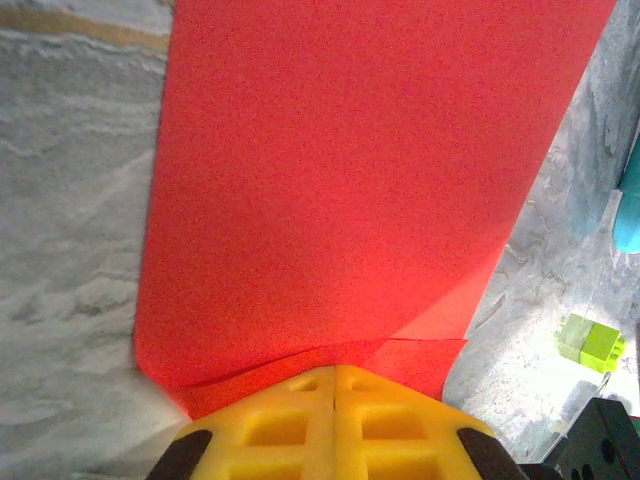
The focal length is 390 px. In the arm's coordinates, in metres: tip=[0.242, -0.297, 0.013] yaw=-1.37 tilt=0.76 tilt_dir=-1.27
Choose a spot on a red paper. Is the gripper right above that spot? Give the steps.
Red paper: pixel (352, 147)
Spot straight below the gripper: (326, 385)
Error right in the image ≈ 0.006 m
Error up in the image ≈ 0.055 m
Image right, in the arm's axes = (cos(yaw), sin(yaw)) = (cos(-1.37), sin(-1.37)) = (0.199, -0.980)
Image up, in the arm's axes = (-sin(yaw), cos(yaw)) = (0.980, 0.199)
Move = error right · image right + error up · image up = 0.006 · (0.199, -0.980) + 0.055 · (0.980, 0.199) = (0.055, 0.005) m
New position = tip + move = (0.242, -0.297) + (0.055, 0.005) = (0.297, -0.292) m
Distance to move = √(0.055² + 0.005²) = 0.055 m
Lined up (within 0.02 m)? 0.055 ≥ 0.02, so no
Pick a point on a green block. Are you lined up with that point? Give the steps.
Green block: pixel (603, 349)
Spot straight below the gripper: (326, 385)
Error right in the image ≈ 0.300 m
Error up in the image ≈ -0.138 m (as if seen from straight overhead; perspective puts the point's pixel above the landing spot)
Image right, in the arm's axes = (cos(yaw), sin(yaw)) = (cos(-1.37), sin(-1.37)) = (0.199, -0.980)
Image up, in the arm's axes = (-sin(yaw), cos(yaw)) = (0.980, 0.199)
Move = error right · image right + error up · image up = 0.300 · (0.199, -0.980) + (-0.138) · (0.980, 0.199) = (-0.076, -0.321) m
New position = tip + move = (0.242, -0.297) + (-0.076, -0.321) = (0.166, -0.618) m
Distance to move = √((-0.076)² + (-0.321)²) = 0.330 m
Lined up (within 0.02 m)? 0.330 ≥ 0.02, so no
